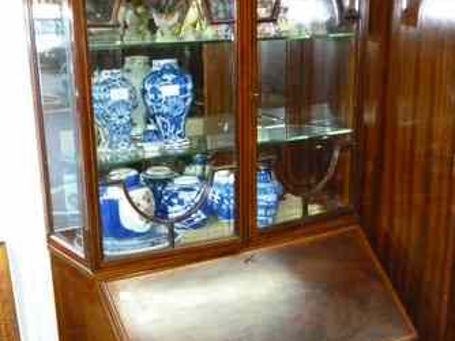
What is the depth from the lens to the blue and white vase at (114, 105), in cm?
170.5
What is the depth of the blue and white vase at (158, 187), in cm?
181.5
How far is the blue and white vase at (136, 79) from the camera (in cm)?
175.4
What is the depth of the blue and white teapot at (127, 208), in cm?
174.7
